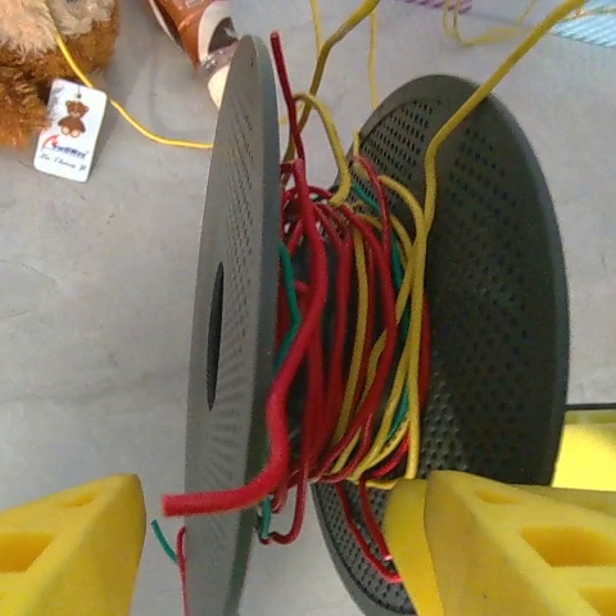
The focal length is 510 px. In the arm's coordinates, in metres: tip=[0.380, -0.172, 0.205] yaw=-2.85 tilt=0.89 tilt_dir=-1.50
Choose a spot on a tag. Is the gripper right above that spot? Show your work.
Tag: at (68, 127)
Where the gripper would land: (189, 517)
Offset right in the image: about -0.087 m
Offset up in the image: about 0.214 m
Image right, in the arm's axes = (cos(yaw), sin(yaw)) = (cos(-2.85), sin(-2.85)) = (-0.958, -0.287)
Image up, in the arm's axes = (-sin(yaw), cos(yaw)) = (0.287, -0.958)
Move = offset right * image right + offset up * image up = -0.087 * (-0.958, -0.287) + 0.214 * (0.287, -0.958) = (0.145, -0.180) m
Target = tip + move = (0.380, -0.172) + (0.145, -0.180) = (0.525, -0.352) m
Length of the move = sqrt(0.145^2 + (-0.180)^2) = 0.231 m
Lined up (within 0.02 m)? 0.231 >= 0.02, so no
